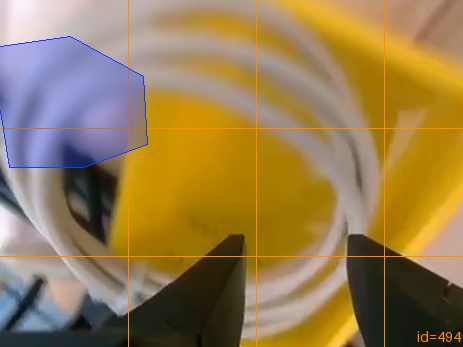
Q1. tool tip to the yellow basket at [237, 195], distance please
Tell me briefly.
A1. I estimate 13 cm.

